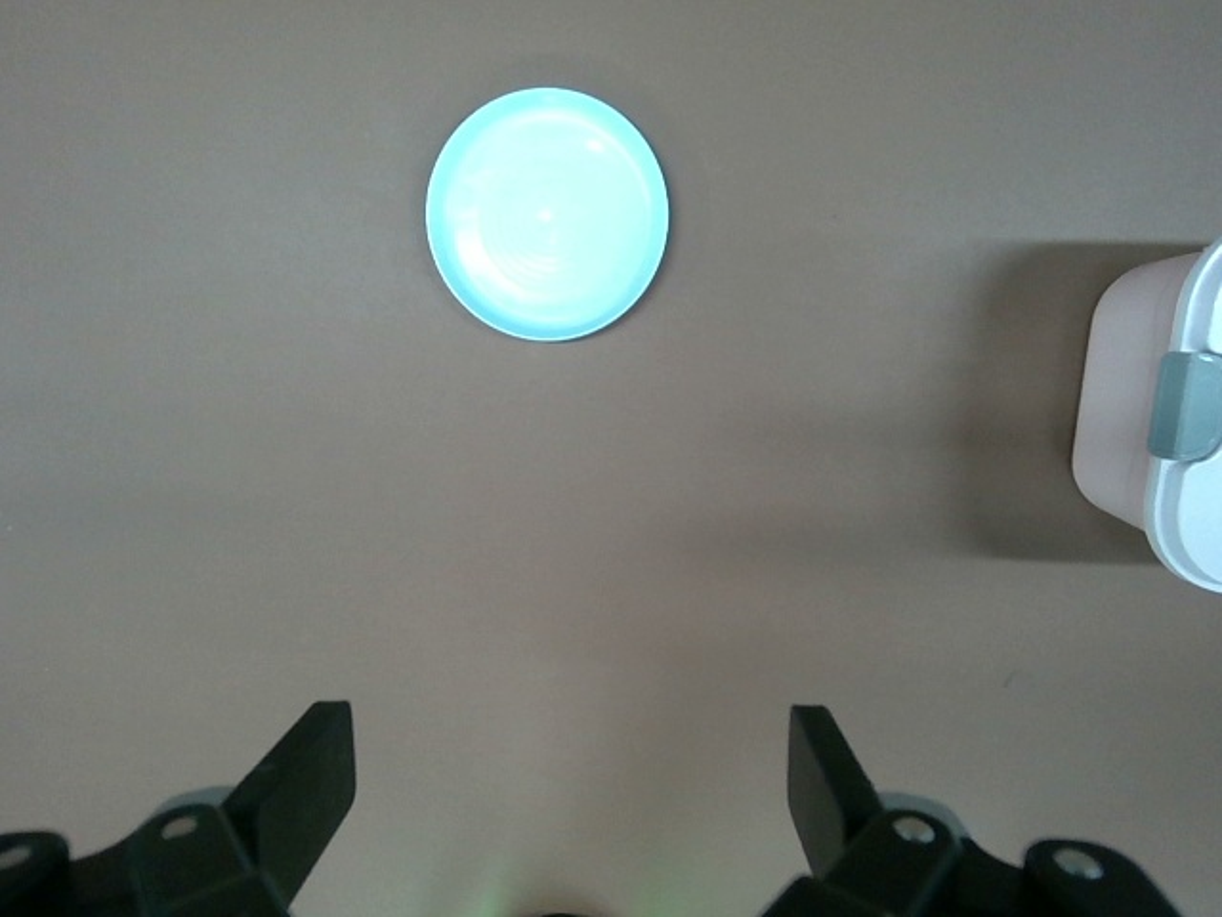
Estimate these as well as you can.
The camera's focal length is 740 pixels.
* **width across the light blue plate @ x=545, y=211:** 18.4 cm
